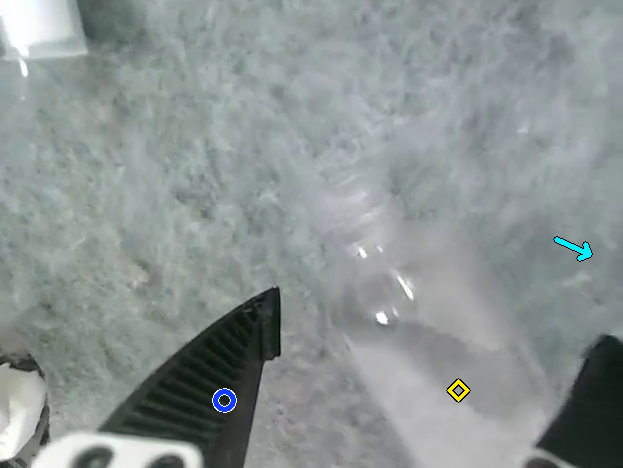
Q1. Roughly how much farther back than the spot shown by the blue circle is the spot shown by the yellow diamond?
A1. Something like 5.7cm.

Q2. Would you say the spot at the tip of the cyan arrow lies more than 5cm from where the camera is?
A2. yes

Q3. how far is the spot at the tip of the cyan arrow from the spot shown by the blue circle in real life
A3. roughly 10.0cm

